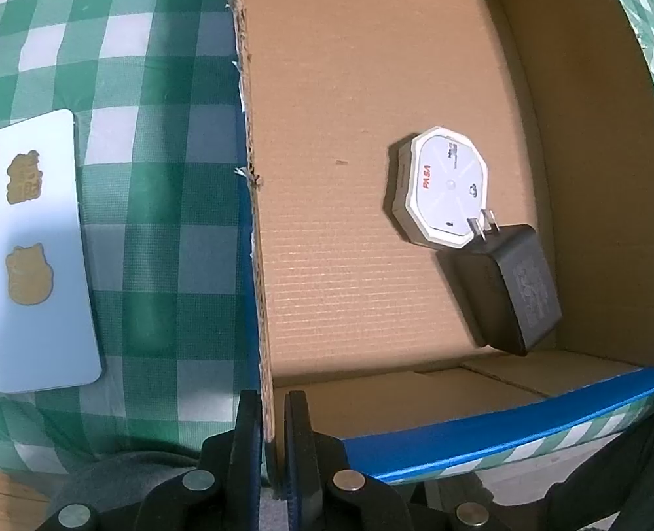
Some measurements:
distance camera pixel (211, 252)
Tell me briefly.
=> Maybe 20.4 centimetres.
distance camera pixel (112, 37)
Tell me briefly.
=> Maybe 19.4 centimetres.
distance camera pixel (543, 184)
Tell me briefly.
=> Maybe 26.0 centimetres.
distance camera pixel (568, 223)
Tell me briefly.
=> Maybe 24.6 centimetres.
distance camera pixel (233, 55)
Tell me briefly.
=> Maybe 21.2 centimetres.
